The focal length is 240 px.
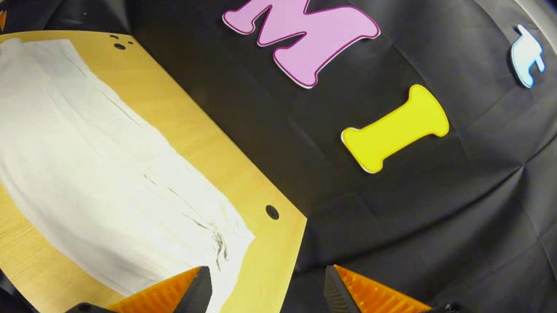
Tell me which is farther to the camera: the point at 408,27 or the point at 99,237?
the point at 408,27

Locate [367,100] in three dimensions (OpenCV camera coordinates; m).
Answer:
(0.234, -0.167, 0.564)

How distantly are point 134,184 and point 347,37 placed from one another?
618mm

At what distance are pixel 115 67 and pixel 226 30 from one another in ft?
1.248

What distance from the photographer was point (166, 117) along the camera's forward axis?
1.992ft

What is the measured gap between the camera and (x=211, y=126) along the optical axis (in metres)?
0.759

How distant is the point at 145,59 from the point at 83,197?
0.712m

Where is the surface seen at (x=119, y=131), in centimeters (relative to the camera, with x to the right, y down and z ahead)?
(-34.7, -6.7, 42.4)

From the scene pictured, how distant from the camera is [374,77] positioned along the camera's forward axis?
0.531 metres

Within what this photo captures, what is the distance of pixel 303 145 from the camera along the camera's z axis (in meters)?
0.695

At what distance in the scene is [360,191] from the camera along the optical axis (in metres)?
0.676

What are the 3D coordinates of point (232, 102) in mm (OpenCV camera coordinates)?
(-147, -202, 726)

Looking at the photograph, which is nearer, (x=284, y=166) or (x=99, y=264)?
(x=99, y=264)

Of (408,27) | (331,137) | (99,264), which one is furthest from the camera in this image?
(331,137)

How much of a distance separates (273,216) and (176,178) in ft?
1.061

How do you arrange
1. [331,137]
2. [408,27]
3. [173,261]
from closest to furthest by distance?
[173,261] → [408,27] → [331,137]

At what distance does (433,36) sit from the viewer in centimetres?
41.7

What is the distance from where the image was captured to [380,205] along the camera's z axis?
663 millimetres

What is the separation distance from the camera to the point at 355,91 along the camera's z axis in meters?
0.568

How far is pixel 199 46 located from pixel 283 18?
0.304 meters

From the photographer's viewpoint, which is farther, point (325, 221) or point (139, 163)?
point (325, 221)

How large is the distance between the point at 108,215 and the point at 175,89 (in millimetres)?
604

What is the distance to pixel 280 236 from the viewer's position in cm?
62.1
